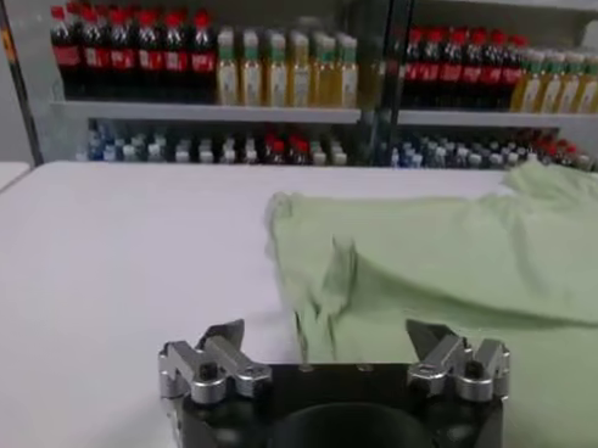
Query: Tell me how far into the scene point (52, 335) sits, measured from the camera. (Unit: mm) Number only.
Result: 265
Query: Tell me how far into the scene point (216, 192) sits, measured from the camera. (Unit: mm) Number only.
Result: 475
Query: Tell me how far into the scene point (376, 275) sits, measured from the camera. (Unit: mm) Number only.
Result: 337
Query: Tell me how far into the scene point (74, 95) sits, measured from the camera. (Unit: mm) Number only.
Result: 1140
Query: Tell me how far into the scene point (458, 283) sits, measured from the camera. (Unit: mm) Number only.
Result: 342
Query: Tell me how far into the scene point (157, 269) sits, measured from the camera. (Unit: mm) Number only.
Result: 338
